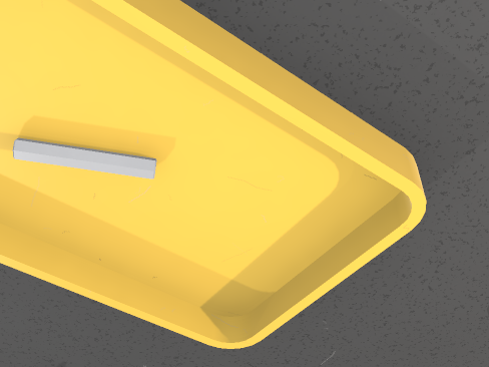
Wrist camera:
* **the tray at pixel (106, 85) forward distance from tips along the approach axis:** 6.7 cm.
* **the driver bit from gripper fingertips:** 7.5 cm.
* **range to the spot at pixel (333, 184) from gripper tips:** 7.9 cm.
